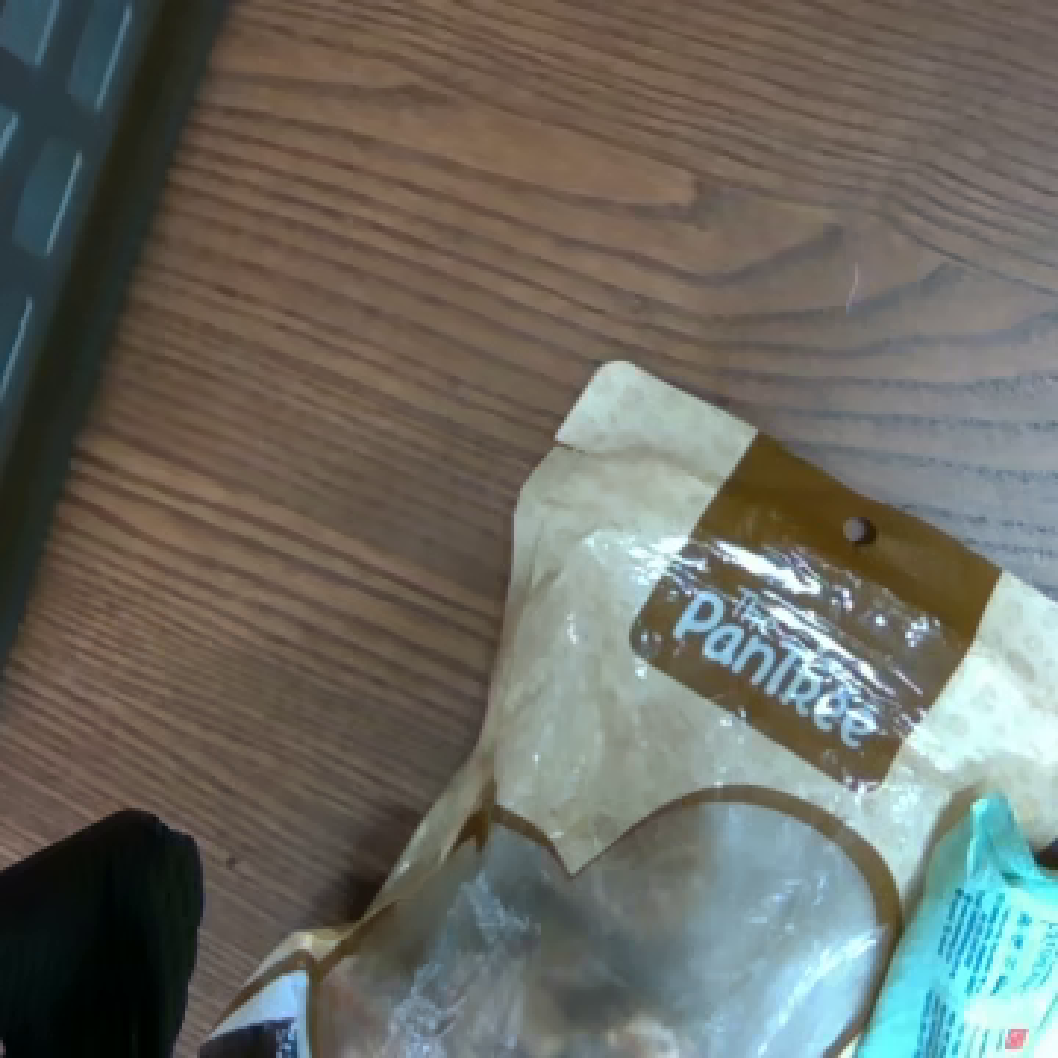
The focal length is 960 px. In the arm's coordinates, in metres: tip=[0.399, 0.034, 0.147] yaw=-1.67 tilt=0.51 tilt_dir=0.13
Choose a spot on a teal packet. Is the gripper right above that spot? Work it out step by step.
Teal packet: pixel (997, 988)
Going straight down, the gripper lands at: (705, 700)
Offset right in the picture ≈ 0.063 m
Offset up in the picture ≈ -0.060 m
Picture right, in the arm's axes = (cos(yaw), sin(yaw)) = (cos(-1.67), sin(-1.67)) = (-0.099, -0.995)
Picture up, in the arm's axes = (-sin(yaw), cos(yaw)) = (0.995, -0.099)
Move = offset right × picture right + offset up × picture up = 0.063 × (-0.099, -0.995) + (-0.060) × (0.995, -0.099) = (-0.066, -0.057) m
Target = tip + move = (0.399, 0.034) + (-0.066, -0.057) = (0.333, -0.023) m
Distance to move = √((-0.066)² + (-0.057)²) = 0.087 m
Lined up (within 0.02 m)? 0.087 ≥ 0.02, so no
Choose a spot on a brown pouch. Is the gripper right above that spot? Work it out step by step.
Brown pouch: pixel (783, 677)
Going straight down, the gripper lands at: (705, 700)
Offset right in the picture ≈ 0.018 m
Offset up in the picture ≈ 0.005 m
Picture right, in the arm's axes = (cos(yaw), sin(yaw)) = (cos(-1.67), sin(-1.67)) = (-0.099, -0.995)
Picture up, in the arm's axes = (-sin(yaw), cos(yaw)) = (0.995, -0.099)
Move = offset right × picture right + offset up × picture up = 0.018 × (-0.099, -0.995) + 0.005 × (0.995, -0.099) = (0.003, -0.018) m
Target = tip + move = (0.399, 0.034) + (0.003, -0.018) = (0.402, 0.016) m
Distance to move = √(0.003² + (-0.018)²) = 0.018 m
Lined up (within 0.02 m)? 0.018 < 0.02, so yes
